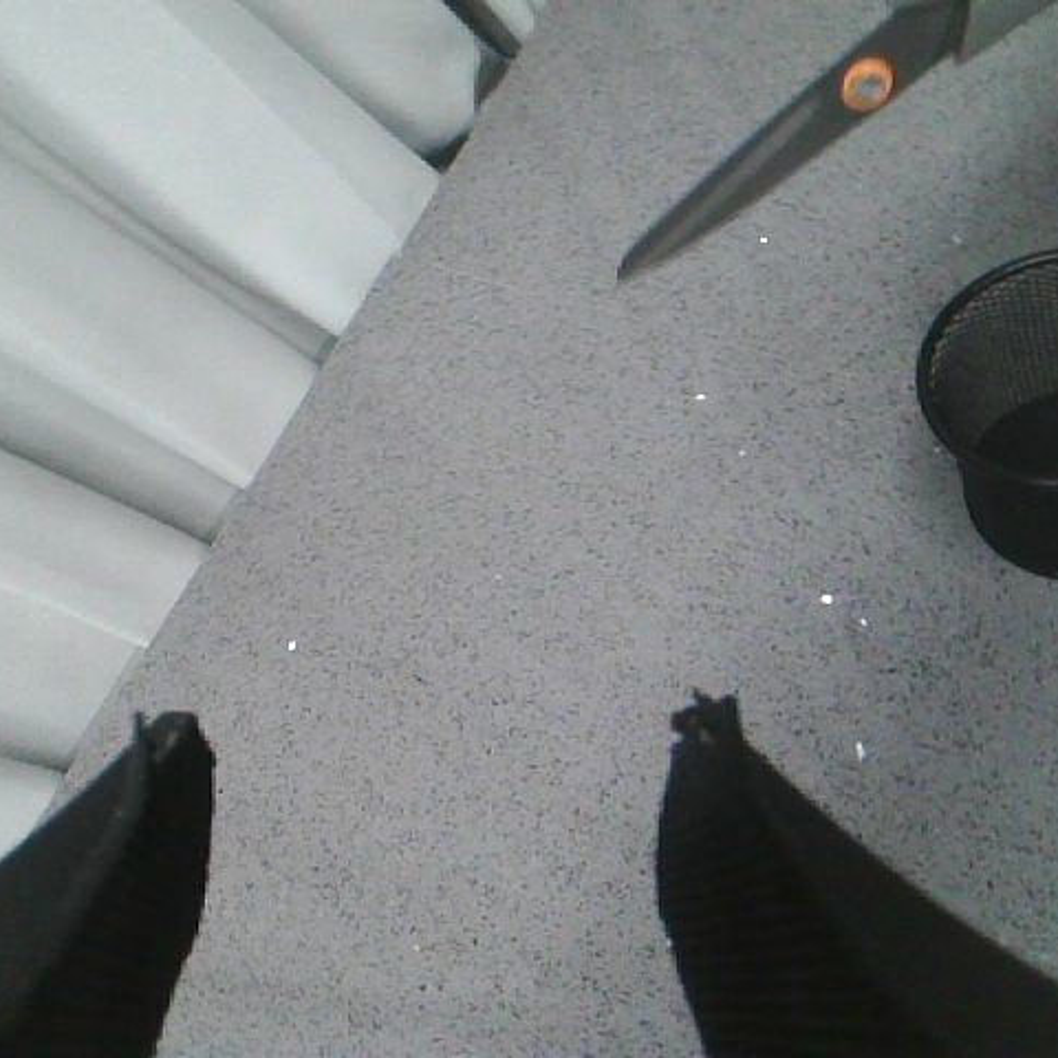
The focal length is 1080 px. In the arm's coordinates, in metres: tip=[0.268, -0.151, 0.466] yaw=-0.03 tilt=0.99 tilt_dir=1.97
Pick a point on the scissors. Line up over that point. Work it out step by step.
Scissors: at (818, 104)
Spot straight below the gripper: (948, 1005)
Offset right in the image ≈ 0.043 m, ignoring height (the point only appears left of the landing spot because of the viewpoint)
Offset up in the image ≈ 0.164 m
Image right, in the arm's axes = (cos(yaw), sin(yaw)) = (cos(-0.03), sin(-0.03)) = (1.000, -0.030)
Image up, in the arm's axes = (-sin(yaw), cos(yaw)) = (0.030, 1.000)
Move = offset right × image right + offset up × image up = 0.043 × (1.000, -0.030) + 0.164 × (0.030, 1.000) = (0.048, 0.163) m
Target = tip + move = (0.268, -0.151) + (0.048, 0.163) = (0.316, 0.012) m
Distance to move = √(0.048² + 0.163²) = 0.170 m
Already lined up (within 0.02 m)? 0.170 ≥ 0.02, so no
